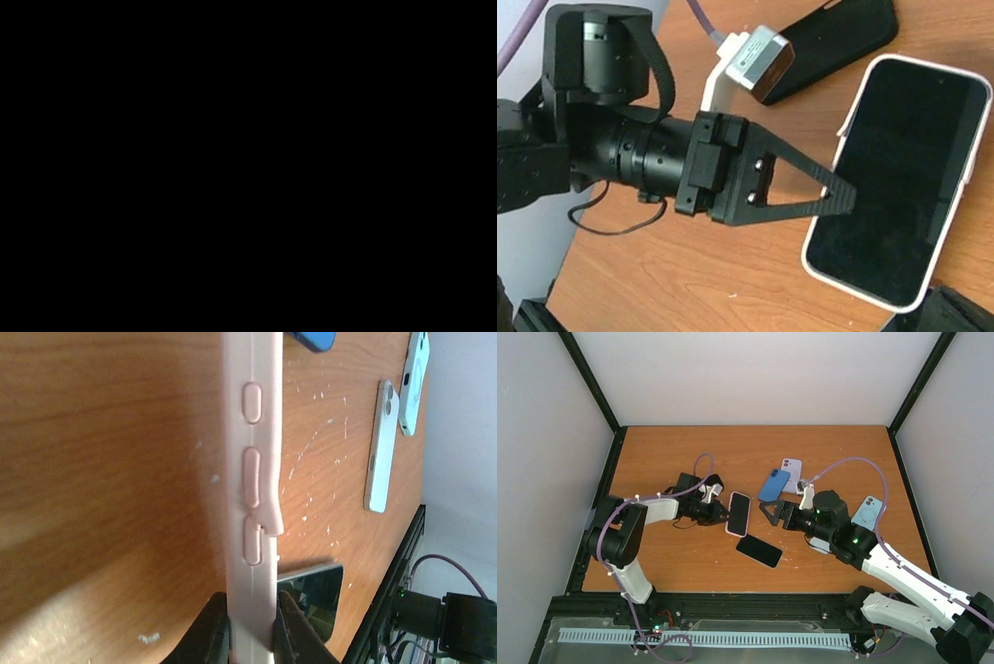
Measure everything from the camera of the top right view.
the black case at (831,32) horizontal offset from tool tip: Right by 10.5 cm.
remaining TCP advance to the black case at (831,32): 36.2 cm.
